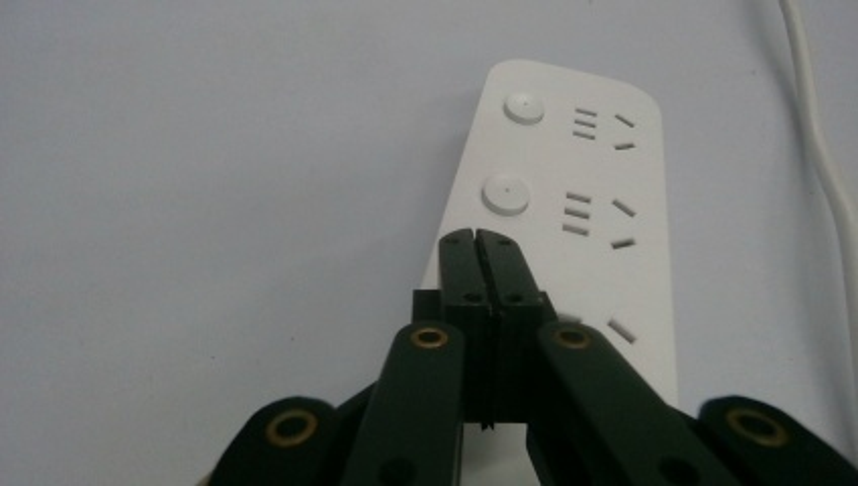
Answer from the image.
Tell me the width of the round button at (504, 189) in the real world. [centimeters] That'd be about 1.4 cm.
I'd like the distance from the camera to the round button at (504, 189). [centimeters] Depth: 13.3 cm.
